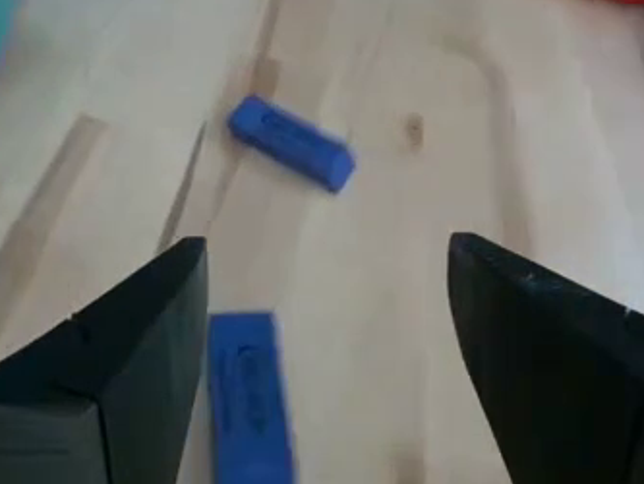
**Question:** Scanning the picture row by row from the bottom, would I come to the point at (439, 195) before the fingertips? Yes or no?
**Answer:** No.

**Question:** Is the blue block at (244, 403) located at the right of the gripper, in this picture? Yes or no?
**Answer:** No.

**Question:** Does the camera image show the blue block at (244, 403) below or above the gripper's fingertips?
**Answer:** In the camera image, the blue block at (244, 403) is below the gripper's fingertips.

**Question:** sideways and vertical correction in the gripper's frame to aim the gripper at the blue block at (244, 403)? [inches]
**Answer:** Go 0.8 inches left and 2.4 inches down.

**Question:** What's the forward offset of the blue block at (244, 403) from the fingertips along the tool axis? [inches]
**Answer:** That'd be 1.4 inches.

